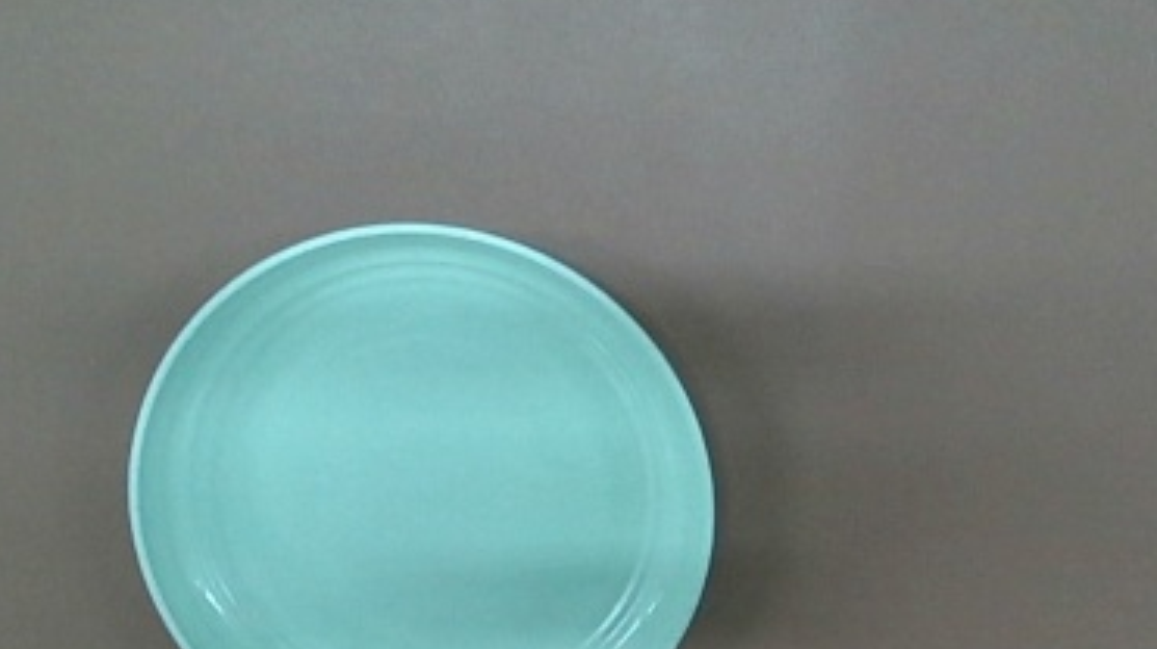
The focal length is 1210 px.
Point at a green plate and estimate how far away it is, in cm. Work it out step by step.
Position in the image: (422, 475)
Endpoints: (129, 500), (712, 500)
Size in pixels = 712 - 129 = 583 px
Physical size ≈ 19.9 cm
Distance from the camera = focal length * physical size / size in pixels = 1210 * 19.9 / 583 = 41.3 cm
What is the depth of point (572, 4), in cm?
39.2
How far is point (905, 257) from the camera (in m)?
0.416
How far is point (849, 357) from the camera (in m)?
0.426
